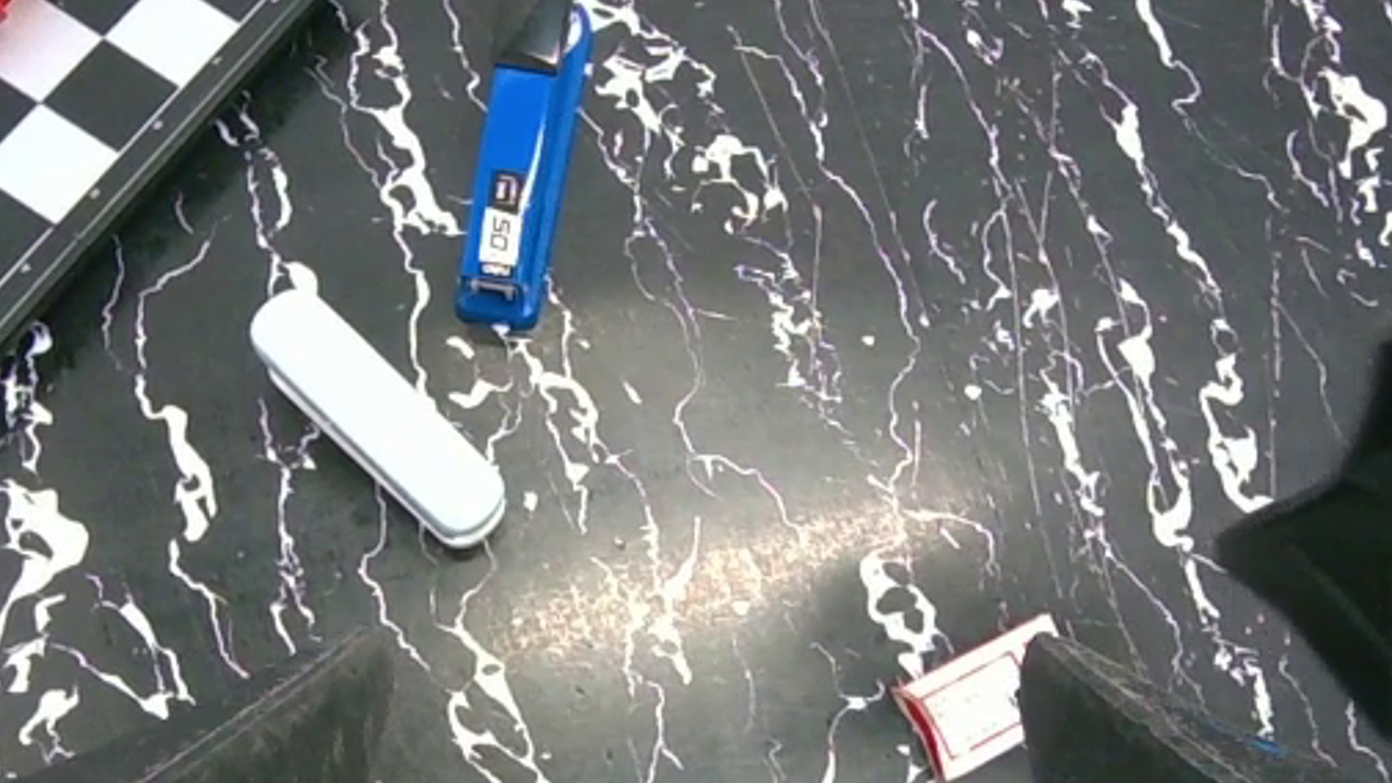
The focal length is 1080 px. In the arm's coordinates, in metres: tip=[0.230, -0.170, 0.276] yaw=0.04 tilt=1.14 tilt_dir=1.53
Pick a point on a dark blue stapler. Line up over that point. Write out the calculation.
Dark blue stapler: pixel (547, 26)
Spot straight below the gripper: (588, 756)
Offset right in the picture ~ -0.030 m
Offset up in the picture ~ 0.262 m
Picture right, in the arm's axes = (cos(yaw), sin(yaw)) = (cos(0.04), sin(0.04)) = (0.999, 0.040)
Picture up, in the arm's axes = (-sin(yaw), cos(yaw)) = (-0.040, 0.999)
Move = offset right * picture right + offset up * picture up = -0.030 * (0.999, 0.040) + 0.262 * (-0.040, 0.999) = (-0.040, 0.261) m
Target = tip + move = (0.230, -0.170) + (-0.040, 0.261) = (0.190, 0.091) m
Distance to move = sqrt((-0.040)**2 + 0.261**2) = 0.264 m
Lined up already (within 0.02 m)? 0.264 >= 0.02, so no
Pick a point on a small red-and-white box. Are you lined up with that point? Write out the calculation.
Small red-and-white box: pixel (963, 707)
Spot straight below the gripper: (588, 756)
Offset right in the picture ~ 0.141 m
Offset up in the picture ~ 0.020 m
Picture right, in the arm's axes = (cos(yaw), sin(yaw)) = (cos(0.04), sin(0.04)) = (0.999, 0.040)
Picture up, in the arm's axes = (-sin(yaw), cos(yaw)) = (-0.040, 0.999)
Move = offset right * picture right + offset up * picture up = 0.141 * (0.999, 0.040) + 0.020 * (-0.040, 0.999) = (0.140, 0.026) m
Target = tip + move = (0.230, -0.170) + (0.140, 0.026) = (0.370, -0.144) m
Distance to move = sqrt(0.140**2 + 0.026**2) = 0.142 m
Lined up (within 0.02 m)? 0.142 >= 0.02, so no
